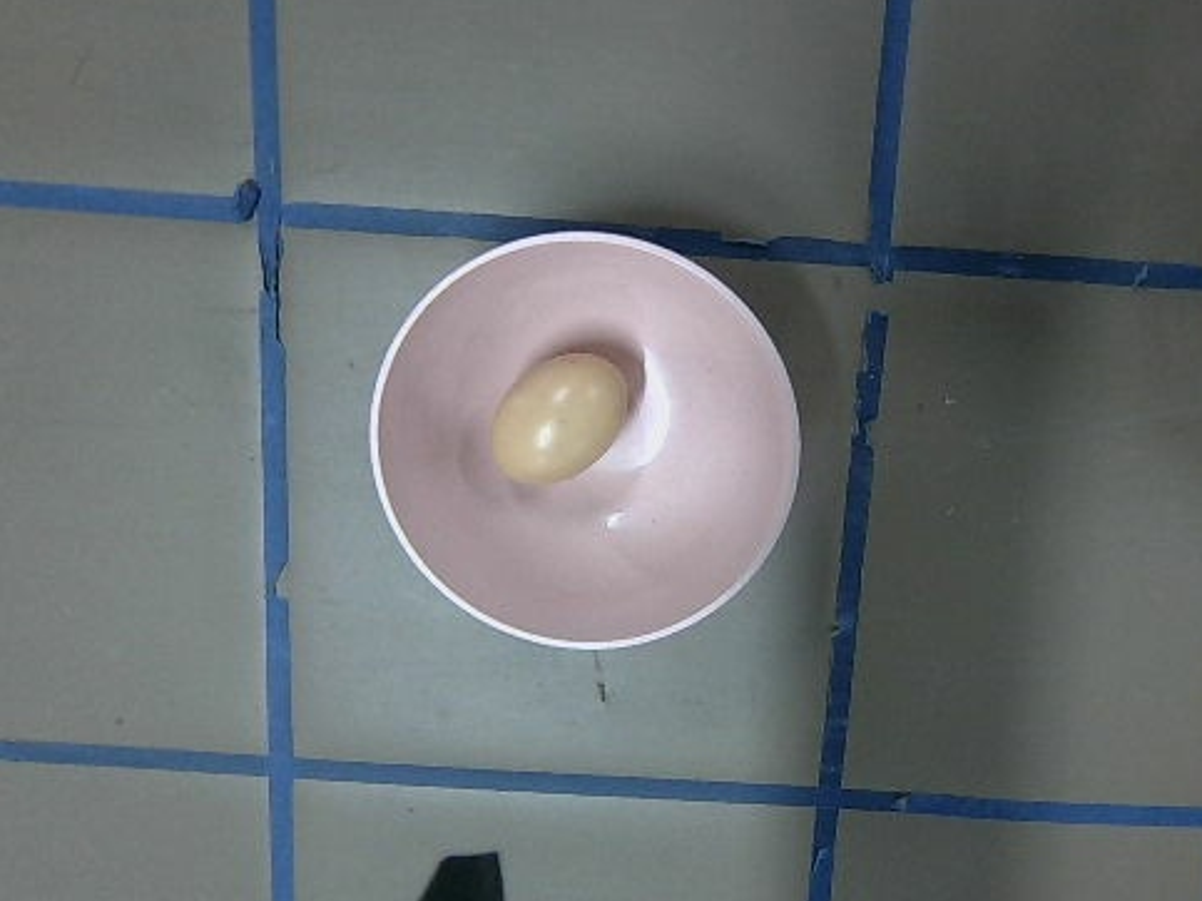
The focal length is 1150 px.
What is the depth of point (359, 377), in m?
0.467
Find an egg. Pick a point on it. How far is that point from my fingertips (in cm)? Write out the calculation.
Where the fingertips would meet: at (847, 880), depth ≈ 16.0 cm
Egg: at (561, 419), depth ≈ 43.2 cm
Forward = object depth - fingertip depth = 43.2 - 16.0 = 27.2 cm
Right of the fingertips ≈ -8.7 cm
Down from the fingertips ≈ -7.4 cm
Total distance = sqrt(forward^2 + right^2 + down^2) = sqrt(27.2^2 + (-8.7)^2 + (-7.4)^2) = 29.5 cm
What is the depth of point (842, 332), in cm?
46.6
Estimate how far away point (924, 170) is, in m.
0.451
